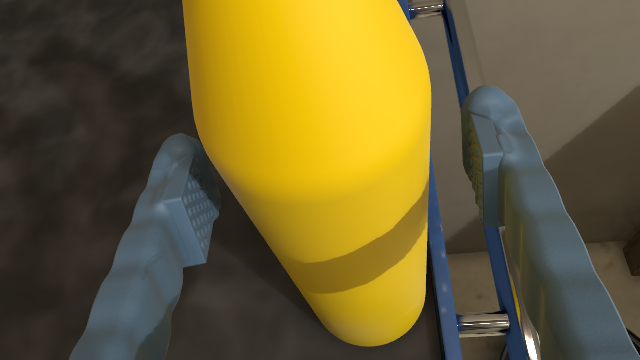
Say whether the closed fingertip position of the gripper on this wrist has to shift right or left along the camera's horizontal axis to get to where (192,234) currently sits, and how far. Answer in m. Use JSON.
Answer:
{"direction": "left", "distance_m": 0.043}

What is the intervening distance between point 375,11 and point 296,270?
9.9 cm

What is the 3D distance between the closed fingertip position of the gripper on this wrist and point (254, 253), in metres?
0.14

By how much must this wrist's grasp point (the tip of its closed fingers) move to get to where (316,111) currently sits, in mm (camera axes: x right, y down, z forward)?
(-6, -4, -78)

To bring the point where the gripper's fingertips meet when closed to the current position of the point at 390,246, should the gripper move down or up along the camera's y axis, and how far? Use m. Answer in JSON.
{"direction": "down", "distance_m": 0.030}

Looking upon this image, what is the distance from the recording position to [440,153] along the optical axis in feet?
2.81

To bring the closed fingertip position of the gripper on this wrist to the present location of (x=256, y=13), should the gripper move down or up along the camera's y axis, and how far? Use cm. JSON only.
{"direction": "up", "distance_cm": 1.9}

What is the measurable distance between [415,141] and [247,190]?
0.04m

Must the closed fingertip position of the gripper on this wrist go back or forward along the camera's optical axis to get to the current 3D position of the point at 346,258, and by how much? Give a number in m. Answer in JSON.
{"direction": "back", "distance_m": 0.028}

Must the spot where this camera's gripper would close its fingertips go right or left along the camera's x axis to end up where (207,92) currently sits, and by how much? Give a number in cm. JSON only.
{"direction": "left", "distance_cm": 2.9}

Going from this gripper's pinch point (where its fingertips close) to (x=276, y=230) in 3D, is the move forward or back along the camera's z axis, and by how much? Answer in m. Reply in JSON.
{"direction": "back", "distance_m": 0.039}

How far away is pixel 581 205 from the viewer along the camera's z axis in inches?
40.87

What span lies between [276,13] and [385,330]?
18.1 cm

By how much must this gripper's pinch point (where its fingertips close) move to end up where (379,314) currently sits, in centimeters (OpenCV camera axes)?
(2.0, 6.5, 3.0)

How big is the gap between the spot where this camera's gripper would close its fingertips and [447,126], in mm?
647

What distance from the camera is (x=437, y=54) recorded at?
65.0 cm

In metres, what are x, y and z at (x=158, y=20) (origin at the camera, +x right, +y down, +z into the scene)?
(-0.137, -0.135, 0.422)

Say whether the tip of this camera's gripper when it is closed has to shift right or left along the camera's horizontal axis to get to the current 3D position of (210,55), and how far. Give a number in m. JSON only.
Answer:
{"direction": "left", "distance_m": 0.026}

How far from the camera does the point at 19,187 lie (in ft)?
1.17

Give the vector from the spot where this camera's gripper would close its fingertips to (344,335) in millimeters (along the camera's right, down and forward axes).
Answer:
(7, 85, 67)
